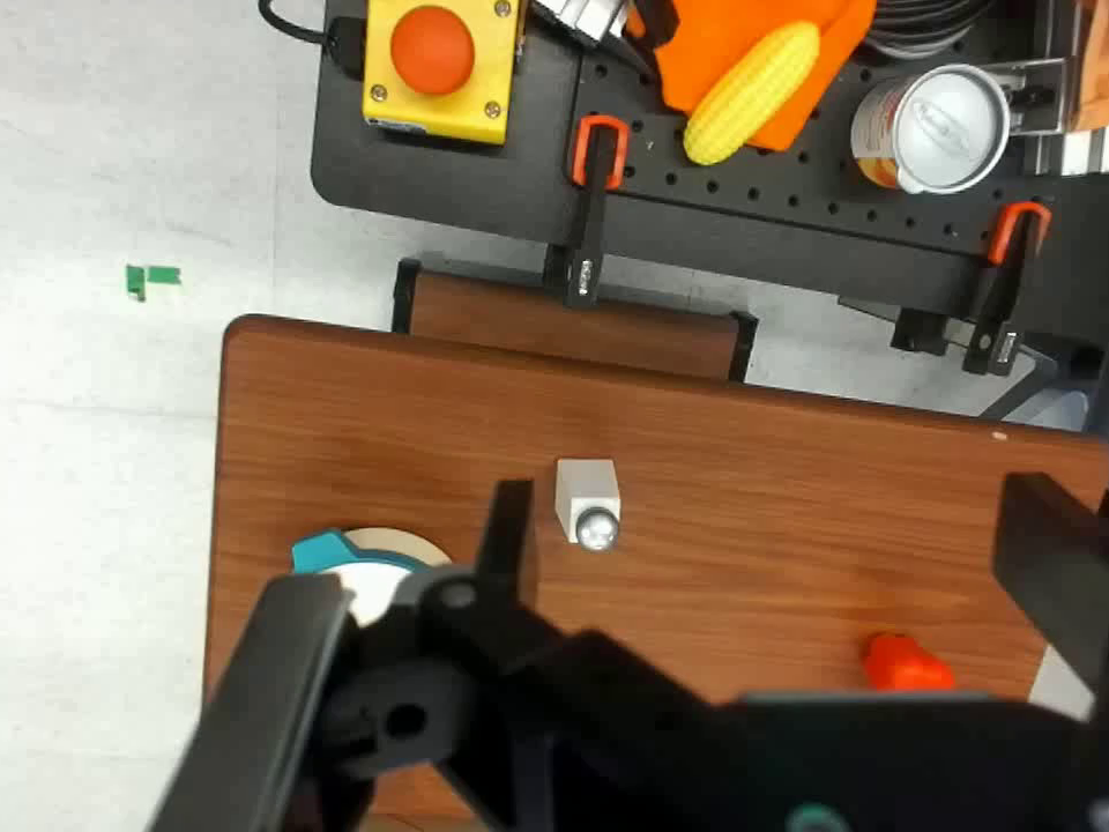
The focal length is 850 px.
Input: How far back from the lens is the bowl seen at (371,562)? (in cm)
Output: Looks like 49.3cm.
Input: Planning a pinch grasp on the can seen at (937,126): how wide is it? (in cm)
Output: Probably around 8.3cm.
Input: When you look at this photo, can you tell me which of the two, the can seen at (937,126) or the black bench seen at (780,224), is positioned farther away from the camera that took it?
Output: The farther one is the black bench.
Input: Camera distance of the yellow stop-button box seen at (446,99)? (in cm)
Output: The camera is 42.1cm from the yellow stop-button box seen at (446,99).
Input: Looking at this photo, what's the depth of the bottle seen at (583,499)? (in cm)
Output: It's 49.6cm away.
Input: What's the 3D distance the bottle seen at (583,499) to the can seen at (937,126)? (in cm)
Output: It comes to 28.0cm.
